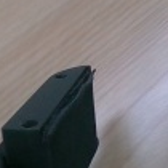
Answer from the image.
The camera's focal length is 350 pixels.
Operator: What is the depth value of the point at (84,162), in millimetres? Roughly is fine. Don't use digits.
Robot: Ninety-three millimetres
Operator: Range to the point at (152,115), in millimetres? Roughly is fine. Don't use digits.
Robot: One hundred nineteen millimetres
Operator: Tell me if the point at (4,13) is beyond 300 millimetres from the camera. Answer yes or no.
Robot: No
Operator: Depth reading at the point at (68,4), in millimetres? Roughly is fine. Don't use digits.
Robot: One hundred forty-three millimetres
